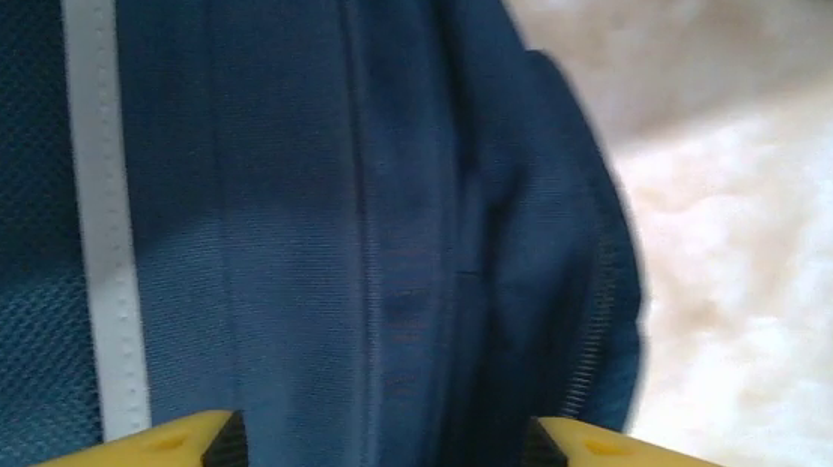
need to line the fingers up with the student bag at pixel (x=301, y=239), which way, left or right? Going by the photo, left.
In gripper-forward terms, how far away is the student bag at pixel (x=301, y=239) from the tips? 2.7 in.
